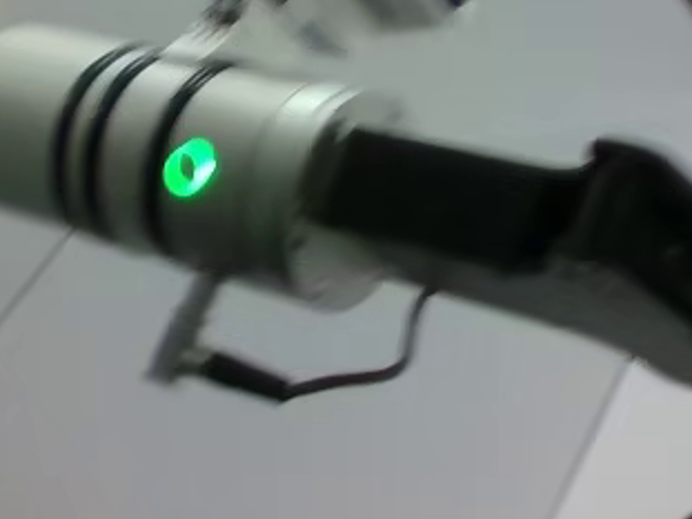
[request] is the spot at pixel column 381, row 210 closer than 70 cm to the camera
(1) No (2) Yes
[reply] 2
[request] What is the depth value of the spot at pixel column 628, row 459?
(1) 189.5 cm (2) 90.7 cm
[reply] 2
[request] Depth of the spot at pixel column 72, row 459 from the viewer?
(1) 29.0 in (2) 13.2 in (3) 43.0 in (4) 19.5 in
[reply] 1
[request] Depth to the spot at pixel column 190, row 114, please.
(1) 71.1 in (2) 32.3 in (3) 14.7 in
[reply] 3
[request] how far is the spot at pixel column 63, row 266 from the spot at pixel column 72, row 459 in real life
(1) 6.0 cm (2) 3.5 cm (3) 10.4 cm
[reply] 3
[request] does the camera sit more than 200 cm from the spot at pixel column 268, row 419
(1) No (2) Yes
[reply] 1
